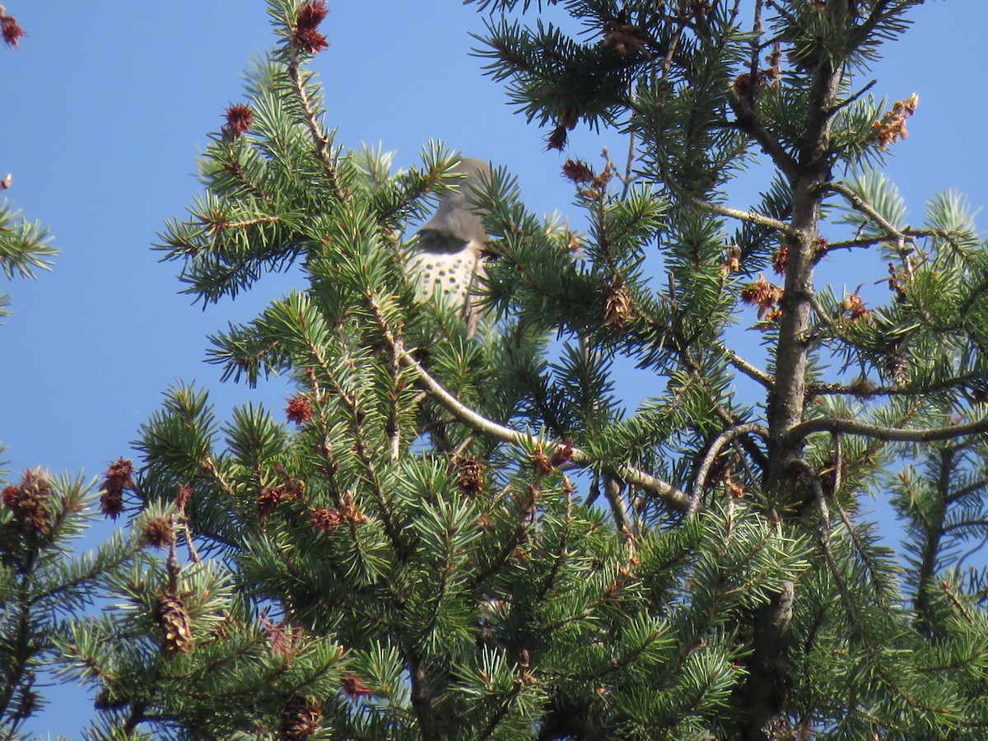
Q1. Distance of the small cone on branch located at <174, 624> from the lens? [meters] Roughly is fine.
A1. 1.46 meters

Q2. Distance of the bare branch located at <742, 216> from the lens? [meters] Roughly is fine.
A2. 1.87 meters

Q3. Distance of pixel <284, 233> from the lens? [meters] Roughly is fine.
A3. 1.89 meters

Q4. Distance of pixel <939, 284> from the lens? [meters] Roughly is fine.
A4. 1.65 meters

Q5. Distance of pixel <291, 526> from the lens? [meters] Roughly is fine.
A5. 1.63 meters

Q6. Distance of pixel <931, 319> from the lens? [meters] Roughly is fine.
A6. 1.66 meters

